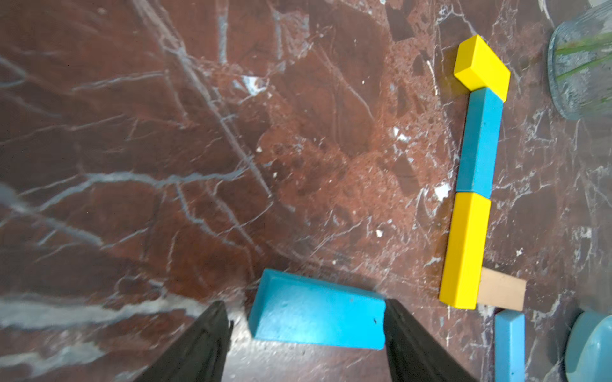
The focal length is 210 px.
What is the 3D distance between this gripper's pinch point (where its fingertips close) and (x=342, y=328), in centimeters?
4.5

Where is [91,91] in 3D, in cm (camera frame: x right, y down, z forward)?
(-8.8, -3.9, 8.9)

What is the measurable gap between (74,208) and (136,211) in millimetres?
21

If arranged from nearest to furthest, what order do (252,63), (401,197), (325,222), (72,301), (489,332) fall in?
(72,301) → (252,63) → (325,222) → (401,197) → (489,332)

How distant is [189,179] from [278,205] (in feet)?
0.156

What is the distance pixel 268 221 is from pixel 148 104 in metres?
0.077

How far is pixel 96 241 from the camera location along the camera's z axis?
0.295 feet

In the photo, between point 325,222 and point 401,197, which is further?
point 401,197

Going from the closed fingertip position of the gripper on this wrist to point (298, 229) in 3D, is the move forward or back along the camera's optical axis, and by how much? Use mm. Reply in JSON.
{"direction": "forward", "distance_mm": 34}

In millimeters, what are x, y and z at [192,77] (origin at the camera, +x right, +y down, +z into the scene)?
(-55, -52, 105)

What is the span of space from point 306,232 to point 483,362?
0.249 m

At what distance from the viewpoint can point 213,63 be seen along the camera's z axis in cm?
10.8

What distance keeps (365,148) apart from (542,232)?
0.996 feet

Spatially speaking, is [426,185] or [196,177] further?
[426,185]

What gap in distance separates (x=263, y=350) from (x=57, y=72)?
0.153 metres

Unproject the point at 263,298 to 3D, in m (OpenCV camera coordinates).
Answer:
(-0.020, 0.051, 0.108)

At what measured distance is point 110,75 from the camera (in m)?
0.091

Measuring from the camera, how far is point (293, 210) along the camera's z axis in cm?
12.8

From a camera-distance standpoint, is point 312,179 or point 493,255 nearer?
point 312,179

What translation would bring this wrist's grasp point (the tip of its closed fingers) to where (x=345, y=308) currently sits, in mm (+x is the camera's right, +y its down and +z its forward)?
(24, 15, 31)

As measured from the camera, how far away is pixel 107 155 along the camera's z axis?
0.091 metres

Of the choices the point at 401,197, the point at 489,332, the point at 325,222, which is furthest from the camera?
the point at 489,332

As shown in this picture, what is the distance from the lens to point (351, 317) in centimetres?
12.8

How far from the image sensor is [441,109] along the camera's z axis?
18.6cm

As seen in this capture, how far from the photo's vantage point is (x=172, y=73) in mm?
101

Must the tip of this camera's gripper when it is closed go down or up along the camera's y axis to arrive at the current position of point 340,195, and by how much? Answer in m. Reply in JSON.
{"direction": "up", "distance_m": 0.047}

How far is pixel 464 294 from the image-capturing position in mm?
178
